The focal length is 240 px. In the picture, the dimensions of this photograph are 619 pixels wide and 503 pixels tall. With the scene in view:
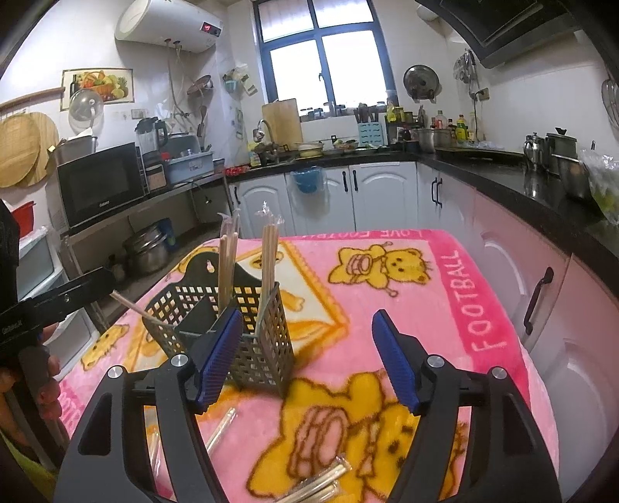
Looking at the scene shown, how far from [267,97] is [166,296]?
2.117m

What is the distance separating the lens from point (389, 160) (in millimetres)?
1253

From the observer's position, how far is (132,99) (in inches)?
39.08

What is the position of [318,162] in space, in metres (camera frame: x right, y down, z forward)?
(0.069, -0.551, 1.365)

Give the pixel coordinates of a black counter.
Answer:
(542, 181)

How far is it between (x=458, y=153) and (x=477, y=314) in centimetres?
72.9

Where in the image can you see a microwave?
[101, 181]

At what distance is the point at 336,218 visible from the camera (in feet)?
4.920

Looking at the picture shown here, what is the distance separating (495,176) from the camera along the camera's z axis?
15.43 inches

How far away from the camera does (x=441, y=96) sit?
1334mm

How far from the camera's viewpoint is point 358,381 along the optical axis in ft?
0.781

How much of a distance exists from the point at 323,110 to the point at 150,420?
2.131 metres

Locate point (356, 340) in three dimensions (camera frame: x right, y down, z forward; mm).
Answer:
(69, 121, 314)

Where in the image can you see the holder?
(276, 342)

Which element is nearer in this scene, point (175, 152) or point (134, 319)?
point (134, 319)

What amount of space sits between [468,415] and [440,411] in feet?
0.677

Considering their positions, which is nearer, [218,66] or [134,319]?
[134,319]

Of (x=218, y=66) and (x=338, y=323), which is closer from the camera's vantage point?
(x=338, y=323)

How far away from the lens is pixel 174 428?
0.143 ft

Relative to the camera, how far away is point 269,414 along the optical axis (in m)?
0.225
